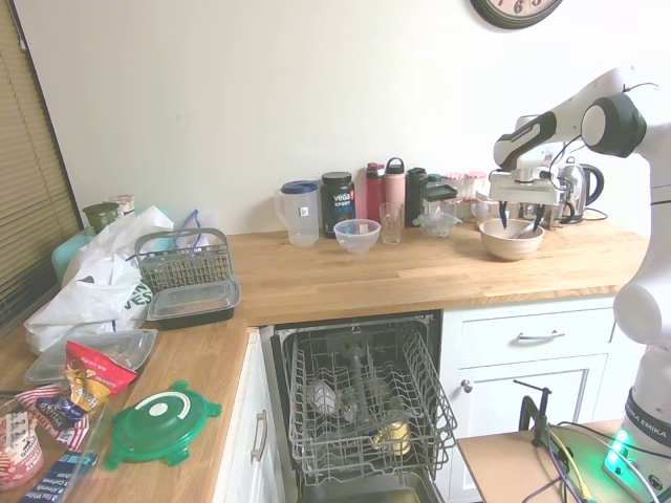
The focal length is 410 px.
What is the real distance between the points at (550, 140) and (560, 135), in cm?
2.9
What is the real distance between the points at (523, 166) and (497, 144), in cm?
9.0
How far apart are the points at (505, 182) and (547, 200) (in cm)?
12.8
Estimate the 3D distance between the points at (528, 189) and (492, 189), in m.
0.103
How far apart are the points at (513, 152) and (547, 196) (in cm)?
25.2
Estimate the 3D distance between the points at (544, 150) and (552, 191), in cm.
17.7
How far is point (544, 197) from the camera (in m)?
1.210
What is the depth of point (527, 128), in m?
0.977
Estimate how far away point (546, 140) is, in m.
0.944
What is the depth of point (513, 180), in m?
1.235
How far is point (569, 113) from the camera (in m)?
0.876
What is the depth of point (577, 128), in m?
0.874
